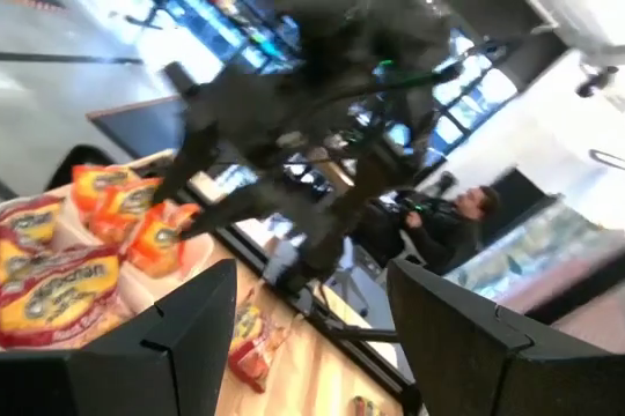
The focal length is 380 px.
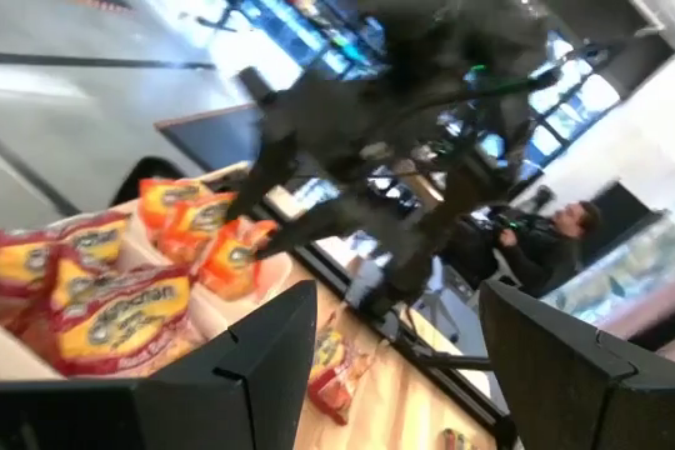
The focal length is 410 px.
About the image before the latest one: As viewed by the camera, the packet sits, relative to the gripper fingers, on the left.
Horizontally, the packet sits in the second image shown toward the left.
